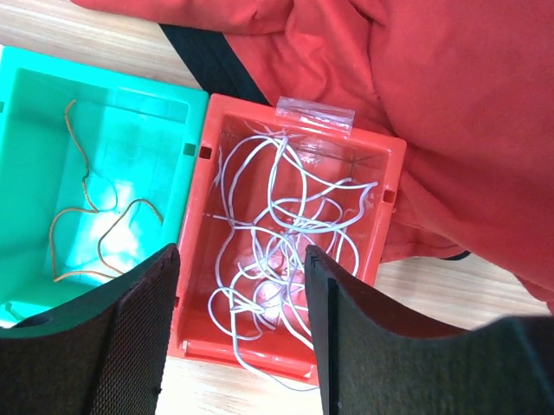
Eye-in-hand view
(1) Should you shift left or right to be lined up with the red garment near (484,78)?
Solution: Right
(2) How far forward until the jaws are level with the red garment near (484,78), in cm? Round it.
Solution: About 8 centimeters
